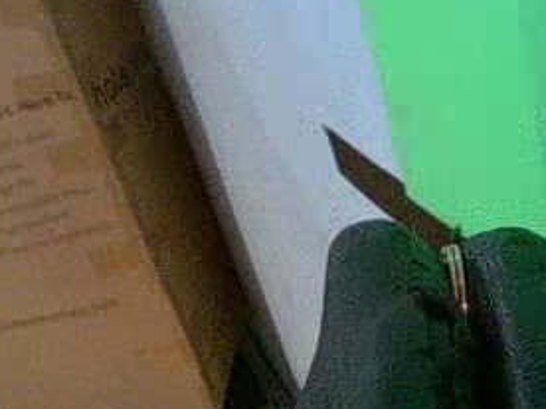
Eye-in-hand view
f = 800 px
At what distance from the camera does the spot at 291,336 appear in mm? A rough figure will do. Estimated at 516 mm.
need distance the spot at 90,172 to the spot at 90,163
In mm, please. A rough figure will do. ~6 mm
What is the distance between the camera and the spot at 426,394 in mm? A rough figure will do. The spot at 426,394 sits about 63 mm away.
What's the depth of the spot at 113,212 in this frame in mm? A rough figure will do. It's roughly 529 mm from the lens.
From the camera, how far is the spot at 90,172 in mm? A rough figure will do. It's roughly 521 mm from the lens.
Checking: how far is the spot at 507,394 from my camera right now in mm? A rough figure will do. Roughly 66 mm.
